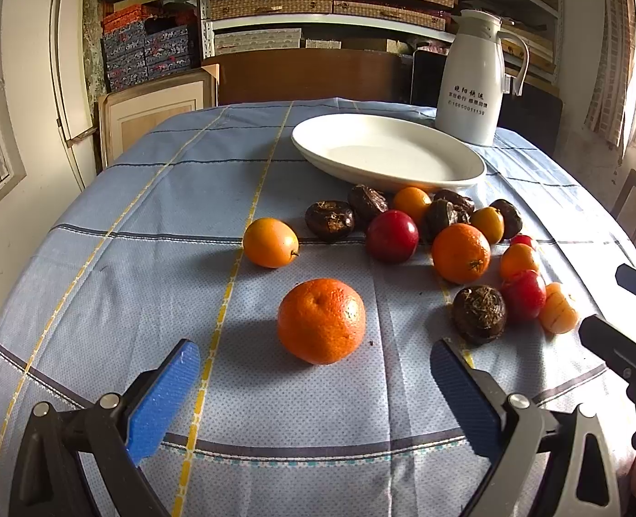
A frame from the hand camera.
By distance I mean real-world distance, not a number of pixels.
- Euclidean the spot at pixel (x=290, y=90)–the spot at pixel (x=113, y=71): 98.4 cm.
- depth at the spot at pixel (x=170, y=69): 101.0 cm.
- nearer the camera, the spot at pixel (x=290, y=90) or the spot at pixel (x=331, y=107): The spot at pixel (x=331, y=107).
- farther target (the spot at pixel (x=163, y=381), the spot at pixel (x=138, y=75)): The spot at pixel (x=138, y=75).
